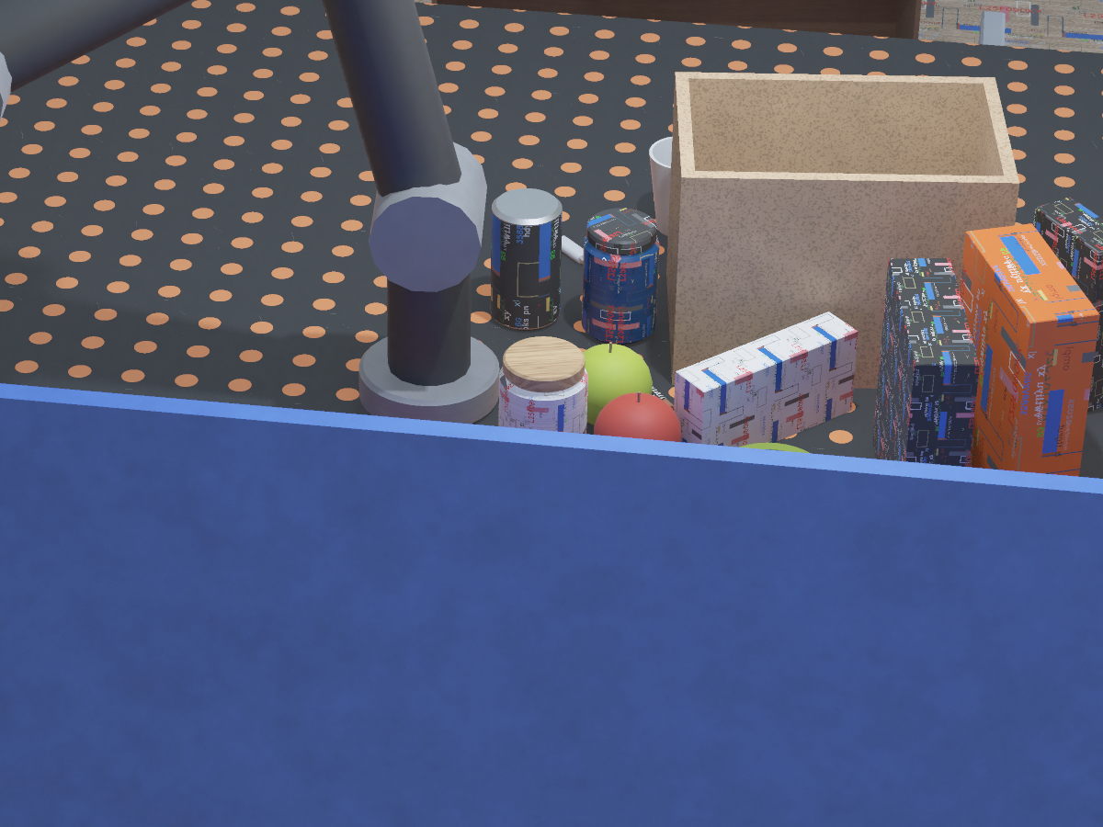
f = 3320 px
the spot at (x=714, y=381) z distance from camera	2.91m
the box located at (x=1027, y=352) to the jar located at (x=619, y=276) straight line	0.45m
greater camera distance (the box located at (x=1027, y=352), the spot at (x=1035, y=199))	the spot at (x=1035, y=199)
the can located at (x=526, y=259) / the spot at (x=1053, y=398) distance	0.54m
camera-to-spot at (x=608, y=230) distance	3.07m
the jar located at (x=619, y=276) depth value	3.07m
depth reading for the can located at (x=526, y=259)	3.09m
